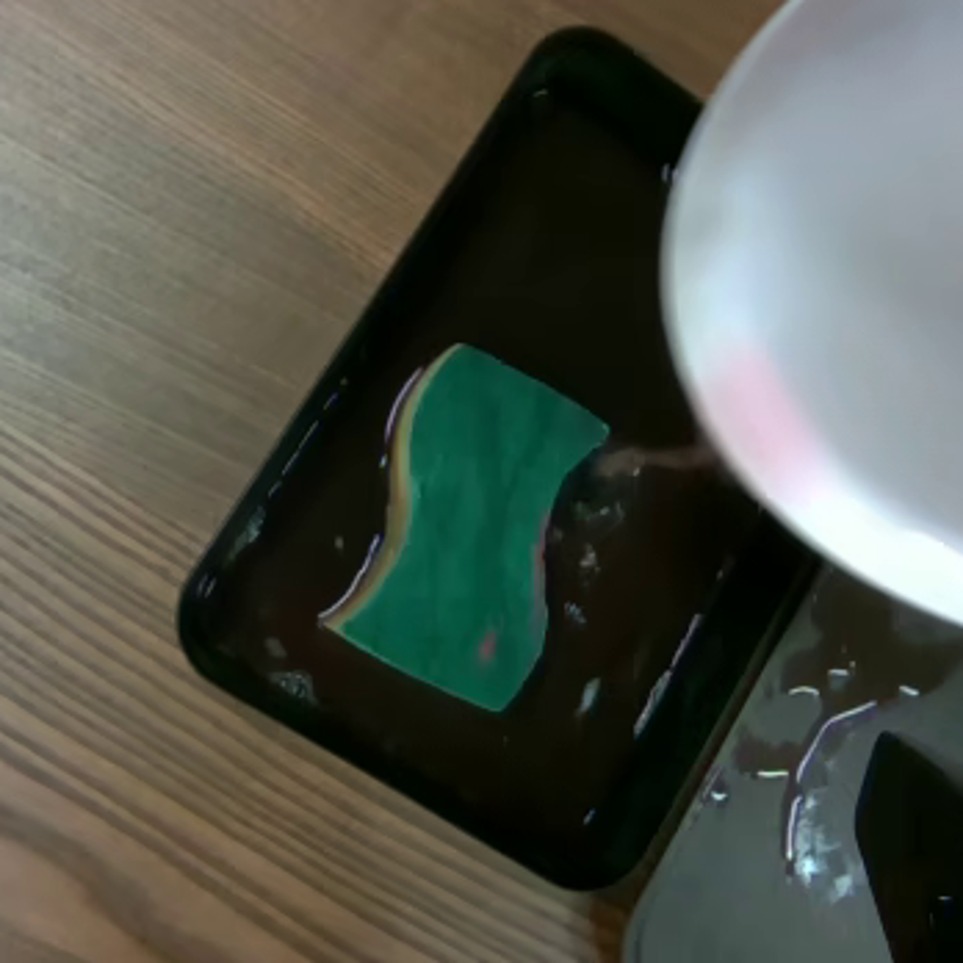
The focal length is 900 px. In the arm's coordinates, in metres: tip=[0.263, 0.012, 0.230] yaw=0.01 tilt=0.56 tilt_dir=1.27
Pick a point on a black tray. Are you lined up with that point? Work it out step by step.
Black tray: at (253, 560)
Where the gripper would land: (287, 602)
Gap right in the image ≈ -0.013 m
Gap up in the image ≈ 0.015 m
Image right, in the arm's axes = (cos(yaw), sin(yaw)) = (cos(0.01), sin(0.01)) = (1.000, 0.010)
Image up, in the arm's axes = (-sin(yaw), cos(yaw)) = (-0.010, 1.000)
Move = gap right × image right + gap up × image up = -0.013 × (1.000, 0.010) + 0.015 × (-0.010, 1.000) = (-0.013, 0.015) m
New position = tip + move = (0.263, 0.012) + (-0.013, 0.015) = (0.250, 0.027) m
Length of the move = √((-0.013)² + 0.015²) = 0.01985 m
Lined up (within 0.02 m)? 0.01985 < 0.02, so yes
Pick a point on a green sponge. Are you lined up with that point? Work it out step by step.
Green sponge: at (469, 524)
Where the gripper would land: (287, 602)
Gap right in the image ≈ 0.066 m
Gap up in the image ≈ 0.029 m
Image right, in the arm's axes = (cos(yaw), sin(yaw)) = (cos(0.01), sin(0.01)) = (1.000, 0.010)
Image up, in the arm's axes = (-sin(yaw), cos(yaw)) = (-0.010, 1.000)
Move = gap right × image right + gap up × image up = 0.066 × (1.000, 0.010) + 0.029 × (-0.010, 1.000) = (0.066, 0.030) m
New position = tip + move = (0.263, 0.012) + (0.066, 0.030) = (0.329, 0.042) m
Length of the move = √(0.066² + 0.030²) = 0.072 m
Lined up (within 0.02 m)? 0.072 ≥ 0.02, so no
